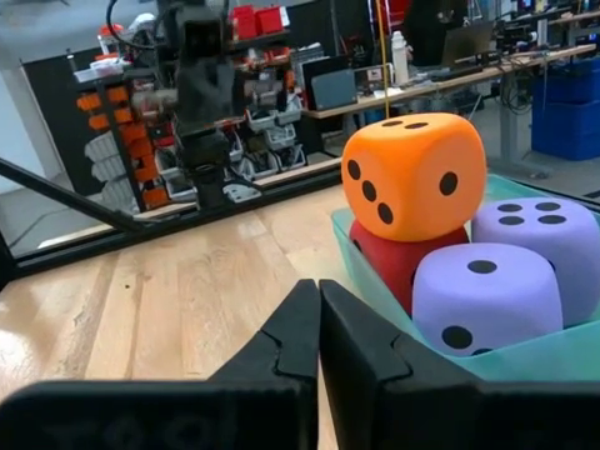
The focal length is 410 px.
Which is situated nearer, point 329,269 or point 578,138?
point 329,269

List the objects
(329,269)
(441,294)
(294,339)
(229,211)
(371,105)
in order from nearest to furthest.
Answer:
(294,339)
(441,294)
(329,269)
(229,211)
(371,105)

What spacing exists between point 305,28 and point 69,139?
226.3cm

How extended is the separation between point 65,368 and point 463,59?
2.70 m

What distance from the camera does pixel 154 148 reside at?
244.2 centimetres

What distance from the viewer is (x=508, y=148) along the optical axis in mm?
2874

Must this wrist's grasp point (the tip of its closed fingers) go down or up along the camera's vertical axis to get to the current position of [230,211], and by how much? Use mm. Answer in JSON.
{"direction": "up", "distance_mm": 42}

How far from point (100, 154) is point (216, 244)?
89.04 inches

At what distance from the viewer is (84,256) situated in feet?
2.13

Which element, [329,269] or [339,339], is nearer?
[339,339]

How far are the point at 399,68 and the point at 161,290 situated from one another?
2451 millimetres

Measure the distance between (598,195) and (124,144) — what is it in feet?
8.83

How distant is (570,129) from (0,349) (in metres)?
3.13

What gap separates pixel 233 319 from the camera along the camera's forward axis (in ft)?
1.35

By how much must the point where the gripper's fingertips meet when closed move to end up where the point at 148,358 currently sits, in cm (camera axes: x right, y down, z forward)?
(-14.9, 10.8, 26.7)

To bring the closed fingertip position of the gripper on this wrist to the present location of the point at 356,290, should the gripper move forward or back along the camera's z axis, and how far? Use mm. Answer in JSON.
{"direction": "forward", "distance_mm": 301}

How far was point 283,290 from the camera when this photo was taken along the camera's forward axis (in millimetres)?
445

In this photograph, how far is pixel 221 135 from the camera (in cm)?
66.4

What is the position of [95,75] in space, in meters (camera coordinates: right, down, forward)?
(-1.169, -0.854, 2.245)

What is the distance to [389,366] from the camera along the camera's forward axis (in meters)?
0.06

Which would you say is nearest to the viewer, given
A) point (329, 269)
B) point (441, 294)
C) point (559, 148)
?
point (441, 294)

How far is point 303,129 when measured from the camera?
2.42 meters

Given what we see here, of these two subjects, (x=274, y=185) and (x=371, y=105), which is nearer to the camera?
(x=274, y=185)

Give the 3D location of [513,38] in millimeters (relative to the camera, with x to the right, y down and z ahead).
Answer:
(1363, -1198, 2673)

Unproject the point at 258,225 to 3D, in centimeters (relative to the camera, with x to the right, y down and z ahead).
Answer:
(-6.7, 0.1, 64.0)

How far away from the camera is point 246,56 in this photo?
2.06 meters

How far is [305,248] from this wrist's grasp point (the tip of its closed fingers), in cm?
42.5
